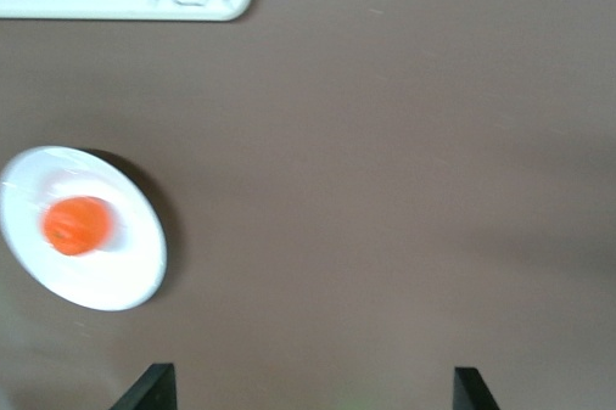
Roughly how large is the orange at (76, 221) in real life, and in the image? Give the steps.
Physical size ≈ 7.0 cm
Edges: (67, 198), (89, 252)
Size in pixels = √((89 - 67)² + (252 - 198)²) = 58 px
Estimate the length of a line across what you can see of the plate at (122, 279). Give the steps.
Physical size ≈ 23.3 cm
Edges: (13, 160), (150, 297)
Size in pixels = √((150 - 13)² + (297 - 160)²) = 194 px
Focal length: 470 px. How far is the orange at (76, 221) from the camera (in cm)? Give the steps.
Depth = focal length · physical size / size in pixels = 470 · 7.0 / 58 = 56.7 cm
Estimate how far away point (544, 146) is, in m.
0.478
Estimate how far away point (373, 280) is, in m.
0.574
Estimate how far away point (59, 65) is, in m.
0.542
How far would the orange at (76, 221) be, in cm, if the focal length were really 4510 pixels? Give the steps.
Depth = focal length · physical size / size in pixels = 4510 · 7.0 / 58 = 544.3 cm
